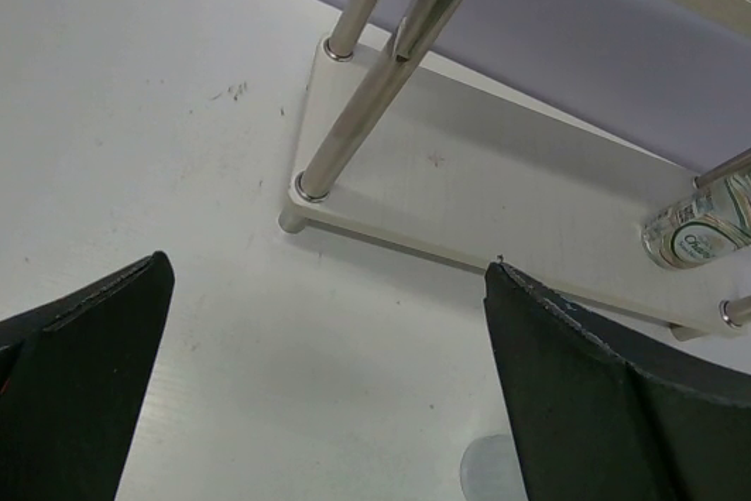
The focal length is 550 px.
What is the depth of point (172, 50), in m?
0.55
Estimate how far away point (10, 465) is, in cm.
8.1
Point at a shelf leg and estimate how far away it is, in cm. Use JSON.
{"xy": [336, 44], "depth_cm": 51.9}
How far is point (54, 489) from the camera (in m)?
0.09
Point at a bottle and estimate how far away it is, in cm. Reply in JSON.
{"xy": [747, 206], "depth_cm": 47.4}
